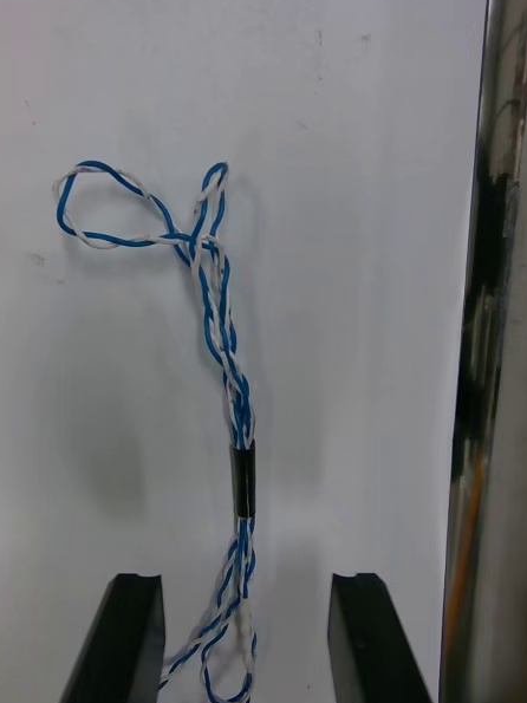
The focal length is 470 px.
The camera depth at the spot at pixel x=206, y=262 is 105 mm.
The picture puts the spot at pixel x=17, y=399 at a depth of 108 mm.
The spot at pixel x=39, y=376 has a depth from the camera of 107 mm.
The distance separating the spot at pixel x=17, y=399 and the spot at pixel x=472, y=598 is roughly 131 mm.
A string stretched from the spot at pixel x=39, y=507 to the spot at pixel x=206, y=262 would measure 75 mm.
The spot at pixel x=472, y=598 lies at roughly 129 mm from the camera.
